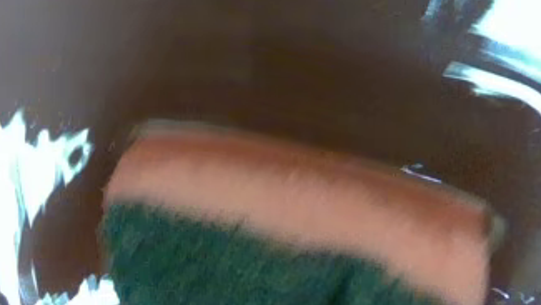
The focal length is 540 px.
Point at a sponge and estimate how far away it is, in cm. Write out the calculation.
Position in the image: (300, 257)
Edge pixels: (115, 278), (486, 278)
Size in pixels = 486 - 115 = 371 px
Real size ~ 5.3 cm
Depth = focal length * real size / size in pixels = 540 * 5.3 / 371 = 7.7 cm
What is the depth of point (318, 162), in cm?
7.7
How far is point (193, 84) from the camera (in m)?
0.089
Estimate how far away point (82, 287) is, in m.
0.107
